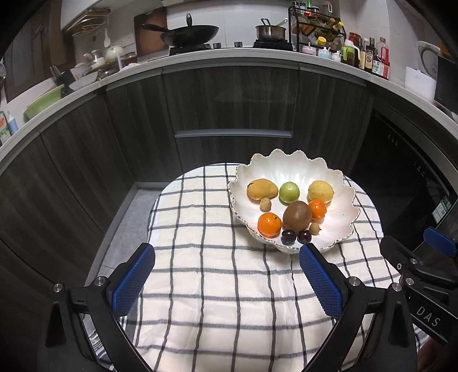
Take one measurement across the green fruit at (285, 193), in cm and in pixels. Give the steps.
True size: about 5.0 cm
Edge pixels: (278, 197), (298, 187)
Size in the image = sqrt((298 - 278)^2 + (197 - 187)^2) = 22 px
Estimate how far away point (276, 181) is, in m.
0.442
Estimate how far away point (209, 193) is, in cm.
44.3
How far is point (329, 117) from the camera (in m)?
0.688
